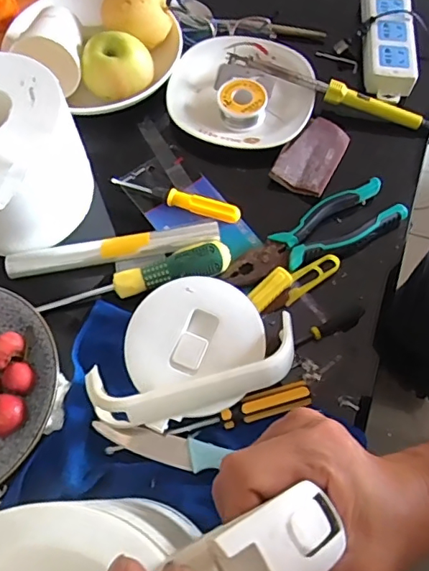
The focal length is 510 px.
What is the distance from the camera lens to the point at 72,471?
407mm

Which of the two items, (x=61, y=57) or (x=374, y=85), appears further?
(x=374, y=85)

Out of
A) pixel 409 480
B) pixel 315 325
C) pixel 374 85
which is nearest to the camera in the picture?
pixel 409 480

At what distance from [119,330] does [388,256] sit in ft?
0.893

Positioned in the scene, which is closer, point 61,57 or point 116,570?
point 116,570

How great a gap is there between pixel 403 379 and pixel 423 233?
32.8 centimetres

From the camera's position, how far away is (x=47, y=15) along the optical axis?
0.525 meters

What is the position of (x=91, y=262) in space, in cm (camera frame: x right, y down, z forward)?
(-11.6, -2.2, 48.4)

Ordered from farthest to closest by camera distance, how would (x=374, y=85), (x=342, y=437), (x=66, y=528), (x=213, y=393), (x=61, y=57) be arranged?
(x=374, y=85) > (x=61, y=57) > (x=213, y=393) > (x=342, y=437) > (x=66, y=528)

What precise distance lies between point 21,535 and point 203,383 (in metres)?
0.208

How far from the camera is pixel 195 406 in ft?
1.345

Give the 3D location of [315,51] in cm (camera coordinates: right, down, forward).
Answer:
(12.2, -28.5, 60.2)

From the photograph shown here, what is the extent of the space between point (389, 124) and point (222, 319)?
0.307m

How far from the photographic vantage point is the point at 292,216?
548 mm

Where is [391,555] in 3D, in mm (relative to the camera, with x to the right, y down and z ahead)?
(80, 121, 237)

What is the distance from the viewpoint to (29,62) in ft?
1.422

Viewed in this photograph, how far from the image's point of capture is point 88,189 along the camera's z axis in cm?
52.2

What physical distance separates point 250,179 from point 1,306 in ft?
0.904

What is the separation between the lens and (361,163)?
1.894ft

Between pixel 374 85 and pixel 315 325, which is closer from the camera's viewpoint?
pixel 315 325

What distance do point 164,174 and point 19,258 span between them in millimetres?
166

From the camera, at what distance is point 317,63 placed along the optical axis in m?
0.612

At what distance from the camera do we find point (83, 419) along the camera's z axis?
42.5 centimetres
